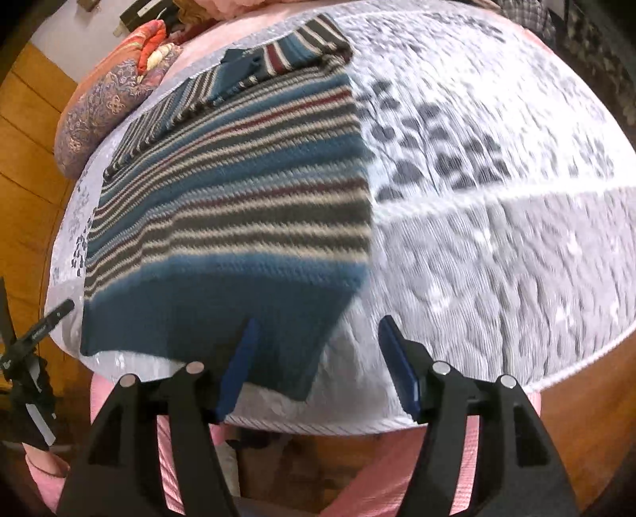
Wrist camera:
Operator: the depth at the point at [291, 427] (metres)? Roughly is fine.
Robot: Approximately 0.14 metres.
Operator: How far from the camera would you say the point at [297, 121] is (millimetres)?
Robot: Approximately 224 millimetres.
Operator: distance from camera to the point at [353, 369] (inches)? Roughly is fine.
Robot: Approximately 6 inches.
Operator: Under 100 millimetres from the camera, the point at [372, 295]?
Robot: No.
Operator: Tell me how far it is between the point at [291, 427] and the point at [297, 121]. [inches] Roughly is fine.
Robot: Approximately 11 inches.
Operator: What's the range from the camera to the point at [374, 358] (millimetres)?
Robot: Approximately 145 millimetres.
